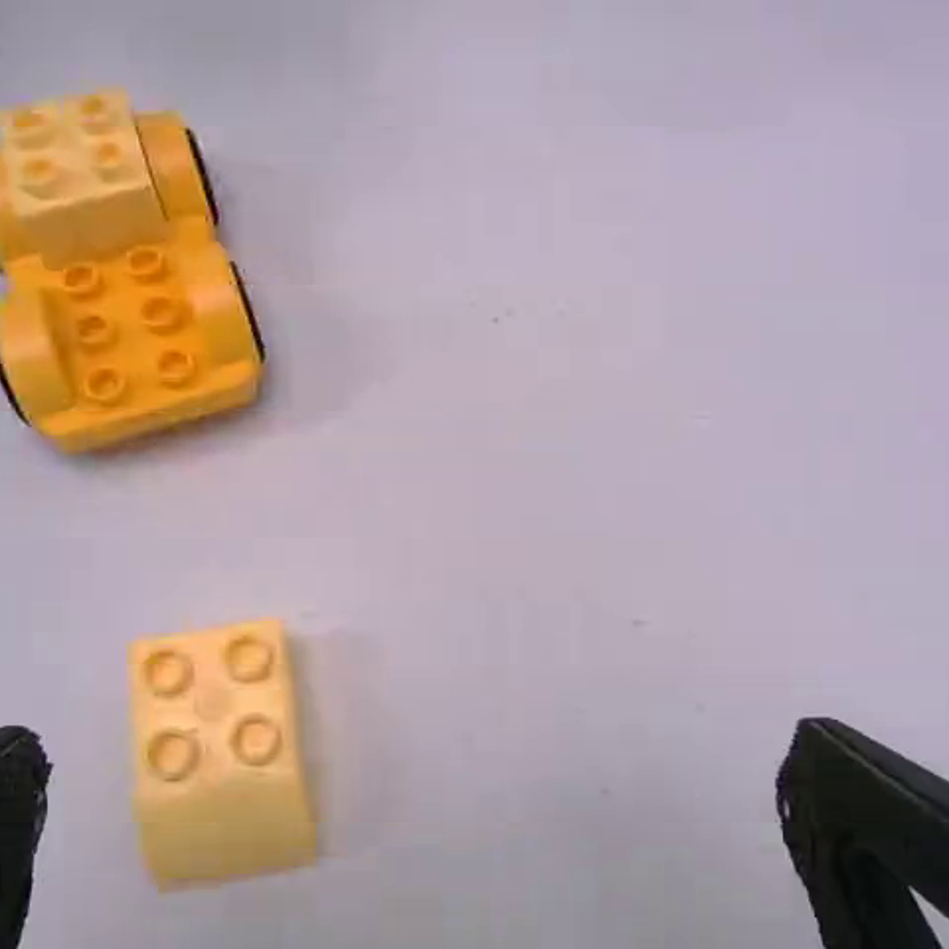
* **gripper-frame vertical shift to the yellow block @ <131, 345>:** up 0.021 m
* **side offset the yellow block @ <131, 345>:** left 0.070 m
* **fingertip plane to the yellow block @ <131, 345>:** 0.113 m
